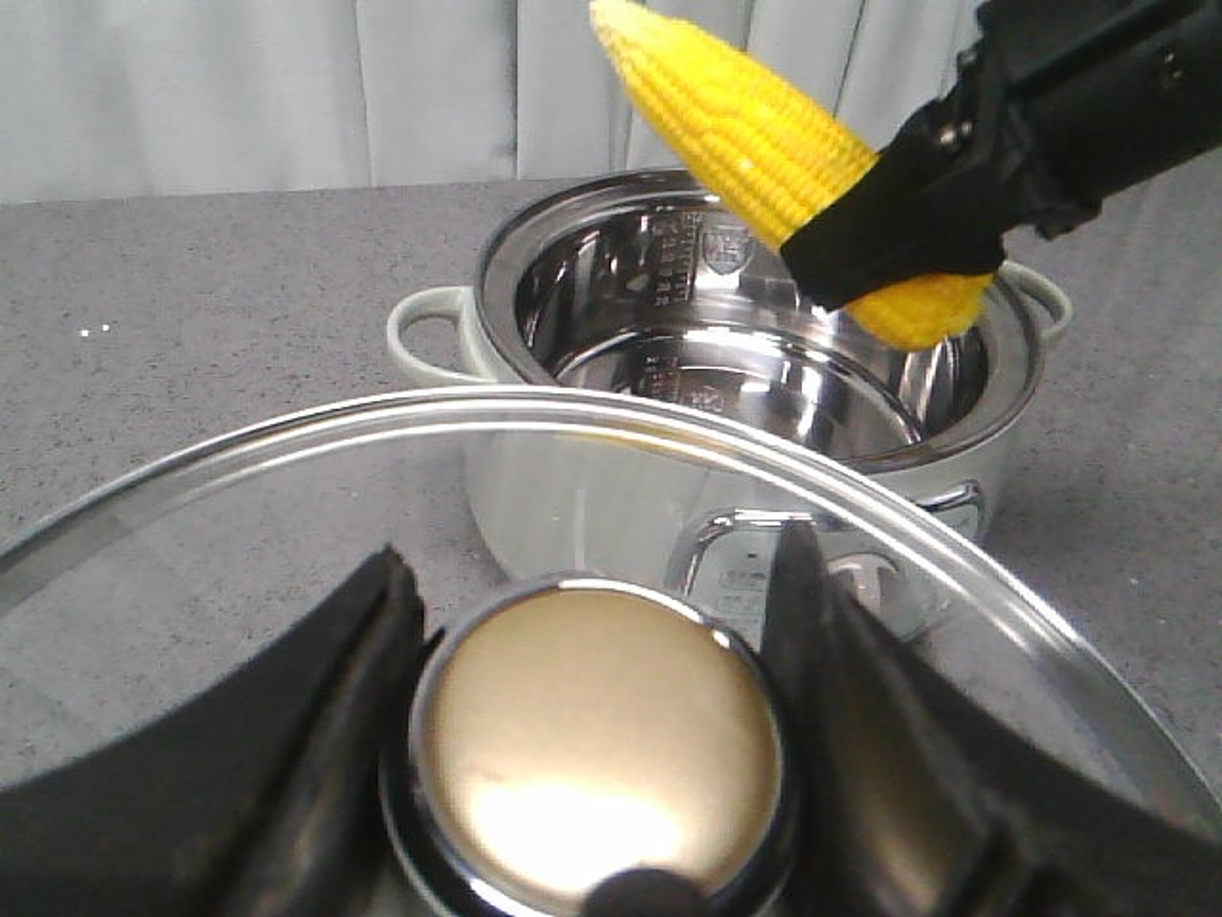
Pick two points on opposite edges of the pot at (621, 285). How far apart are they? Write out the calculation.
Physical size ≈ 22.3 cm
Opposite edges: (481, 259), (1024, 409)
Apparent size = √((1024 - 481)² + (409 - 259)²) = 563 px
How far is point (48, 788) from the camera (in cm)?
6.7
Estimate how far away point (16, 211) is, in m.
0.67
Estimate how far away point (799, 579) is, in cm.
11.6
